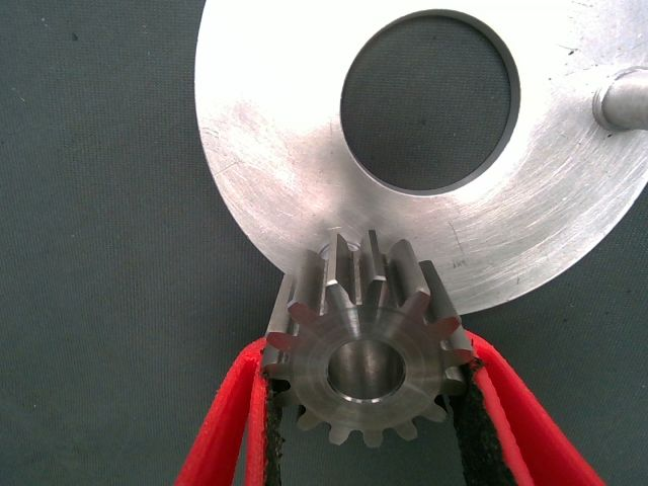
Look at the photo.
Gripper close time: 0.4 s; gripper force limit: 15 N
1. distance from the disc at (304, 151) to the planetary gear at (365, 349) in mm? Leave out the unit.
65
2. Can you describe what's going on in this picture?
A gripper with red fingers has a metal gear between its tips, seen from above. Beyond it, a shiny round metal plate with a big hole in the middle lies on a dark, finely textured surface. A metal post stands up from the plate near the right edge of the view.
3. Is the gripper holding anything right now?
Yes, it is holding a toothed metal gear with a round hole through its centre.
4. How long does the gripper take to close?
0.4 s
